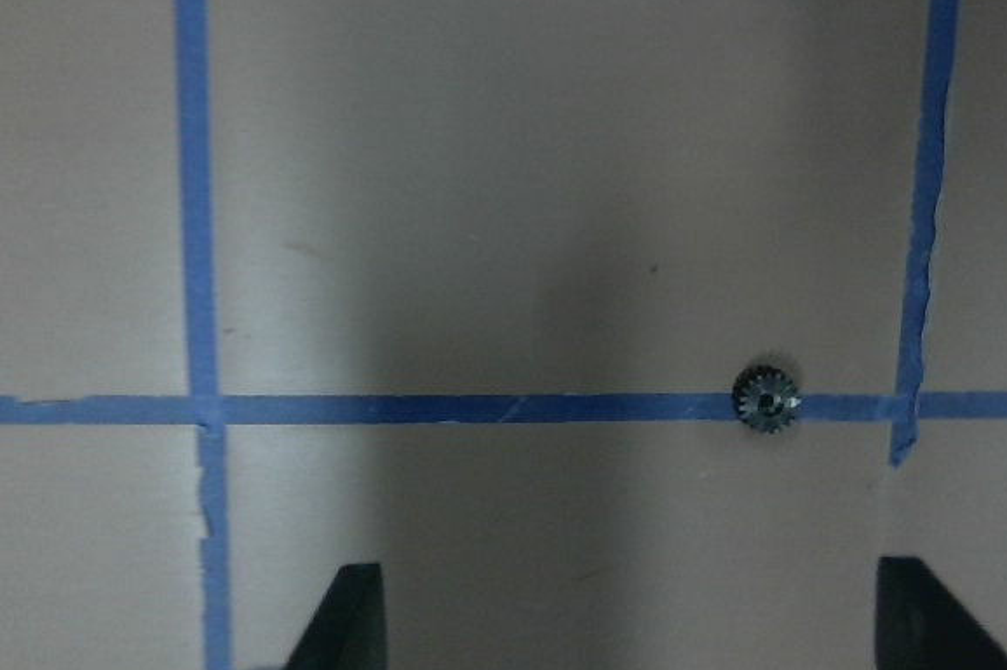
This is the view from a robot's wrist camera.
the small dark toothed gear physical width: 2.4 cm.
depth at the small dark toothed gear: 28.4 cm.
